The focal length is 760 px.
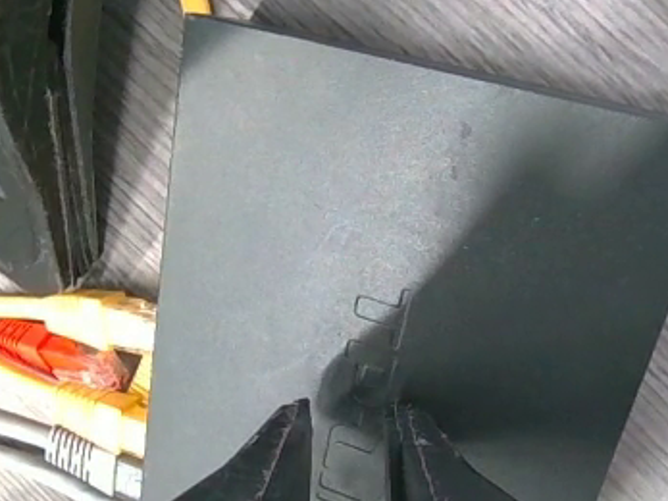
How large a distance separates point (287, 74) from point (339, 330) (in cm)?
5.0

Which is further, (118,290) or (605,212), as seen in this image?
(118,290)

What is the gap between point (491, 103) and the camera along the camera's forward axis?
13.2 centimetres

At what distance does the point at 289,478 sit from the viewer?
0.113 m

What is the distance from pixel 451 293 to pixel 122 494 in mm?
111

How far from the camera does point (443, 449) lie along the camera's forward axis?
0.114 metres

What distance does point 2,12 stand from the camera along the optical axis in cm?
12.4

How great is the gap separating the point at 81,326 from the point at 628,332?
0.132m

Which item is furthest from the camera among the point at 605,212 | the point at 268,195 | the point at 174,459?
the point at 174,459

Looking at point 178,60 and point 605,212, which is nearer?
point 605,212

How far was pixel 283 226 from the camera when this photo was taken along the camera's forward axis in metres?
0.150

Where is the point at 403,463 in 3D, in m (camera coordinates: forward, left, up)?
(0.124, -0.012, -0.036)

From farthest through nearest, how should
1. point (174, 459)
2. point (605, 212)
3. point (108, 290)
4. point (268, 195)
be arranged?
point (108, 290) → point (174, 459) → point (268, 195) → point (605, 212)

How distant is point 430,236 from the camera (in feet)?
0.461

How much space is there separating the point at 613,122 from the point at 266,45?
0.063 metres

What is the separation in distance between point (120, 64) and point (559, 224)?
113mm

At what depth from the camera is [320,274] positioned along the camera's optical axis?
5.90 inches

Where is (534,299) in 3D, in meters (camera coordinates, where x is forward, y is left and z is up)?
(0.136, -0.037, -0.009)

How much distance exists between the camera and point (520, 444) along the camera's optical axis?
0.467 ft

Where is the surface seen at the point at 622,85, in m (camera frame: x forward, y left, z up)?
(0.146, -0.055, 0.031)

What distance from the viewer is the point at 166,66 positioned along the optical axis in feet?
0.600

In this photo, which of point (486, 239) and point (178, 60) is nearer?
point (486, 239)

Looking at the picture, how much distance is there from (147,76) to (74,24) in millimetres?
34
